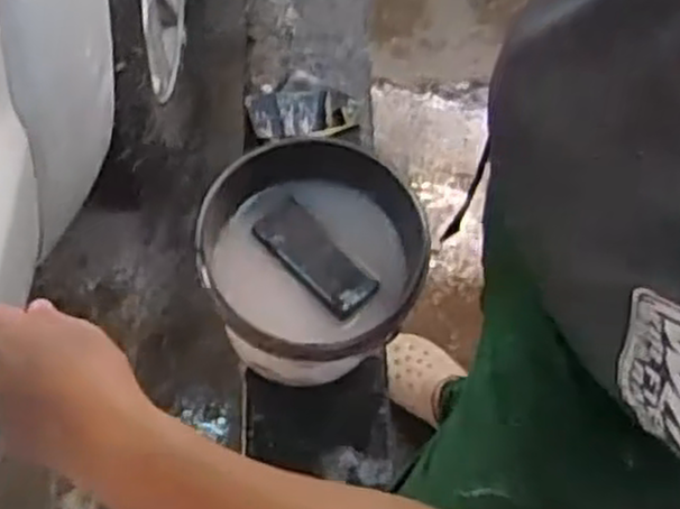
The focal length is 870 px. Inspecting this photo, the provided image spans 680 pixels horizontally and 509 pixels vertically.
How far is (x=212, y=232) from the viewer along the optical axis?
915mm

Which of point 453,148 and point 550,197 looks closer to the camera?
point 550,197

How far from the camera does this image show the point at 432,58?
68.06 inches

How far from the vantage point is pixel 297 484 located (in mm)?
460

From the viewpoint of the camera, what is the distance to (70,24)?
32.27 inches

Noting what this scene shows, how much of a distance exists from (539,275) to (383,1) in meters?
1.31

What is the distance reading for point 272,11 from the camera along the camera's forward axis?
49.39 inches

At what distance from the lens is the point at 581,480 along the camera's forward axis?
49.7cm

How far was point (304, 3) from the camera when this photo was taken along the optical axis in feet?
4.16

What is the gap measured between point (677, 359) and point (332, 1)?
102.5 centimetres

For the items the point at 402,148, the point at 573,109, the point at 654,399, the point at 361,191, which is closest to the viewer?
the point at 654,399

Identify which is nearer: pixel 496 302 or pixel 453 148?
pixel 496 302

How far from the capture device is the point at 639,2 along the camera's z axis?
0.34 meters

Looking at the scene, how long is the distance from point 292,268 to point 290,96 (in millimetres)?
344

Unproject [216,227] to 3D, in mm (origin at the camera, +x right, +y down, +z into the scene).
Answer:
(-130, -29, 916)

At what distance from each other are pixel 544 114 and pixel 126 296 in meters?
1.16

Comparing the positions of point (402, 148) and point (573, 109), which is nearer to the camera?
point (573, 109)

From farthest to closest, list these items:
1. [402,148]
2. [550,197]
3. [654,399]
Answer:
[402,148]
[550,197]
[654,399]

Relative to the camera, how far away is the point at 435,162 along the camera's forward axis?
1.69 meters

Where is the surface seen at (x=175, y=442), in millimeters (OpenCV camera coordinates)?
(-85, 97, 449)

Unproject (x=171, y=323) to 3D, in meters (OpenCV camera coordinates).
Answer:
(-0.299, 0.122, 1.538)

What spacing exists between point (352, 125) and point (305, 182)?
9.65 inches

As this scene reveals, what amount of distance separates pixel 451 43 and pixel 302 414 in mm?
937
